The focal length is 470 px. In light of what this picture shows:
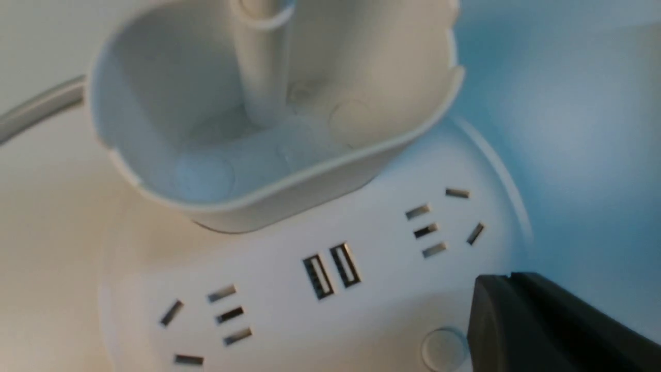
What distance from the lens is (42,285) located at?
0.15 m

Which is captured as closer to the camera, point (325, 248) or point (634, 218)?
point (325, 248)

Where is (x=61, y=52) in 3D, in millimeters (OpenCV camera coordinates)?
(-91, -47, 157)

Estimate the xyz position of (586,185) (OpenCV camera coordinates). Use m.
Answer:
(0.094, -0.002, 0.173)

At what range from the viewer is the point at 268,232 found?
13.7 cm

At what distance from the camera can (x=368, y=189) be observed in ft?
0.47

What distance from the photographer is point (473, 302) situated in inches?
4.64

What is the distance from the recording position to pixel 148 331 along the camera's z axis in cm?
13.0

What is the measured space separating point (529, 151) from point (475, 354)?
0.291 feet

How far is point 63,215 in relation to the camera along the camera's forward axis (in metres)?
0.15

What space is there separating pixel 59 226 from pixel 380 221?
0.10m

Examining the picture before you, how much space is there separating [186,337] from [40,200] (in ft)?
0.23

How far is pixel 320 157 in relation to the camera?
14.9 cm

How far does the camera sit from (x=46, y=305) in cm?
14.8

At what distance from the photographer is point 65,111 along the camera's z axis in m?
0.15

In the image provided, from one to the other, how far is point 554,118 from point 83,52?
0.17m

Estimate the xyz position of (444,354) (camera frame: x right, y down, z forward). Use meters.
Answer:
(0.032, 0.047, 0.136)

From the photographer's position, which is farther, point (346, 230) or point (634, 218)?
point (634, 218)

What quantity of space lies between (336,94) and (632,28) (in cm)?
12.5

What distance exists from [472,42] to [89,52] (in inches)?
5.34
